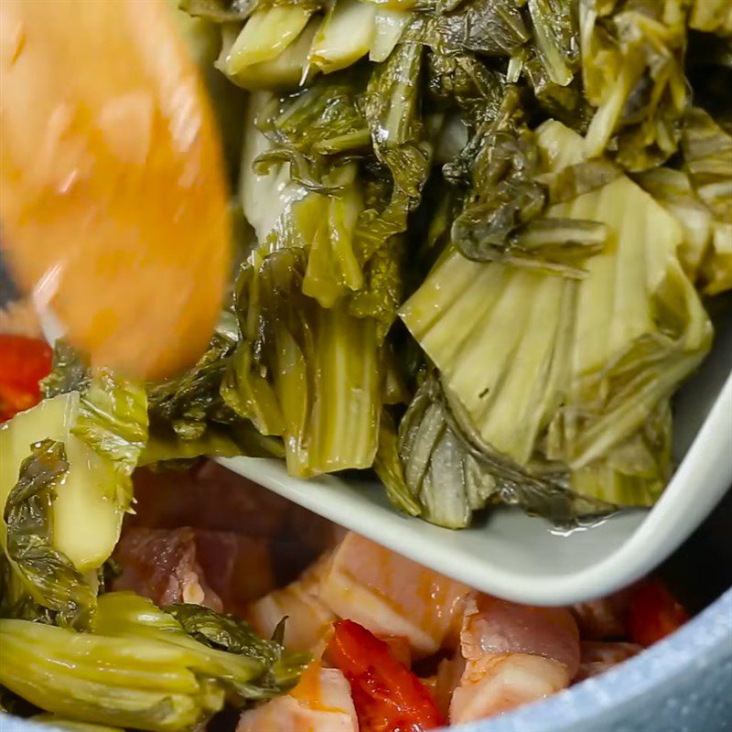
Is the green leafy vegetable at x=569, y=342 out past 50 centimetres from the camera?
no
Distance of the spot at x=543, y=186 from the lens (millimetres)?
Approximately 242 millimetres.
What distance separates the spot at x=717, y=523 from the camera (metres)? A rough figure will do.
Approximately 0.31 metres.
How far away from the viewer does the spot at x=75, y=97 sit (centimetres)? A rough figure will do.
30 centimetres, roughly.
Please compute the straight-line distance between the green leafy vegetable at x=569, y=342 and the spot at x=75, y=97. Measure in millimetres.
About 121 millimetres apart.
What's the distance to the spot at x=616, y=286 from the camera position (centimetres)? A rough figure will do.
Estimated at 24 centimetres.
